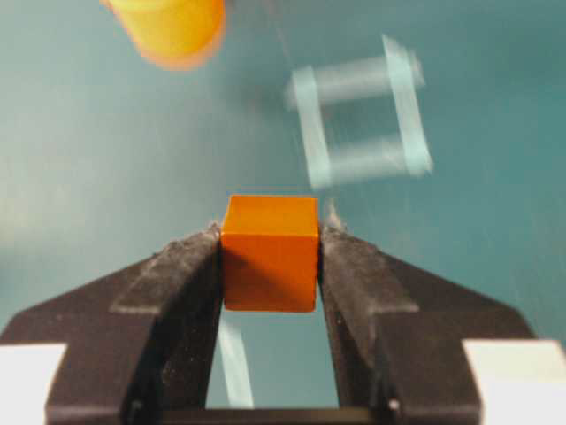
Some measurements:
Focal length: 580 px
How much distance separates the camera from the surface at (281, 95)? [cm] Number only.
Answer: 32
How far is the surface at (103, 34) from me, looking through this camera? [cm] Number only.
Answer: 33
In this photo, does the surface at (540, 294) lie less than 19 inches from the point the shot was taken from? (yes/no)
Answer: yes
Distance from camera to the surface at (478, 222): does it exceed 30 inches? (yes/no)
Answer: no
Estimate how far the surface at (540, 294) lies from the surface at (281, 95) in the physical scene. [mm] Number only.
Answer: 169
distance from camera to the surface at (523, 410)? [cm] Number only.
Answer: 8
